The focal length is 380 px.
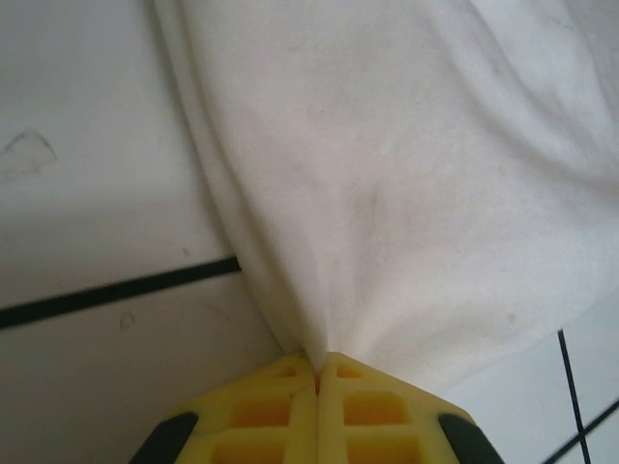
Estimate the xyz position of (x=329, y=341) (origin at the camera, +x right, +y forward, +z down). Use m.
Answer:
(0.005, 0.094, 0.027)

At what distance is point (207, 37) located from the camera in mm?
87

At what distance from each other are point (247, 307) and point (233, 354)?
1.1cm

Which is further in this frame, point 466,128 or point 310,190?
point 466,128

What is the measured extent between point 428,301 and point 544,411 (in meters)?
0.076

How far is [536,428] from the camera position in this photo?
0.455 feet

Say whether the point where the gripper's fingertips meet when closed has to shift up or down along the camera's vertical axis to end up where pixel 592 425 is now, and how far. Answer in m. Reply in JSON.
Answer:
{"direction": "down", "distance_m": 0.045}

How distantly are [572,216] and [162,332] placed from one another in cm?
15.0

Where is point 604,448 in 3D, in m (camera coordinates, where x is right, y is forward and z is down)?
(0.124, 0.158, 0.089)

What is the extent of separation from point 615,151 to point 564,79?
4.5cm

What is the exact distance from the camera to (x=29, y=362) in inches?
2.82

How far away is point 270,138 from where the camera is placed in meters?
0.094

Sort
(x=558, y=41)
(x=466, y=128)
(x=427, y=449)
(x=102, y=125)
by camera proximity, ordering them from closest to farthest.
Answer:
(x=427, y=449) → (x=102, y=125) → (x=466, y=128) → (x=558, y=41)

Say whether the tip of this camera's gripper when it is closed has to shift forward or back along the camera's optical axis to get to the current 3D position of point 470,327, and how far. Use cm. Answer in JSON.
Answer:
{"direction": "forward", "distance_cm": 2.5}

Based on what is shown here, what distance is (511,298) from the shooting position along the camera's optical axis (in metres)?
0.127

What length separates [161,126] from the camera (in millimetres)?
87

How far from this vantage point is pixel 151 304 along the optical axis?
0.271 ft

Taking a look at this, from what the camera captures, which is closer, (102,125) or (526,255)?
(102,125)

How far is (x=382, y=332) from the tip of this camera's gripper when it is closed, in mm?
23

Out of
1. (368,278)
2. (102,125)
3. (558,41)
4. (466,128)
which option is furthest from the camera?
(558,41)

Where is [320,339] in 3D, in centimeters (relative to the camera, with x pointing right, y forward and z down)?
(0.3, 8.9, 2.5)

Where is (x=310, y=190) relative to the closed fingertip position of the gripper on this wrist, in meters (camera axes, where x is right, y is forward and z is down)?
(-0.001, 0.005, -0.045)

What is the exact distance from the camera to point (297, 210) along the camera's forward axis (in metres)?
0.095

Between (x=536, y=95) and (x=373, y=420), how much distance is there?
0.152 metres

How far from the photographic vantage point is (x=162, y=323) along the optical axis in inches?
3.28
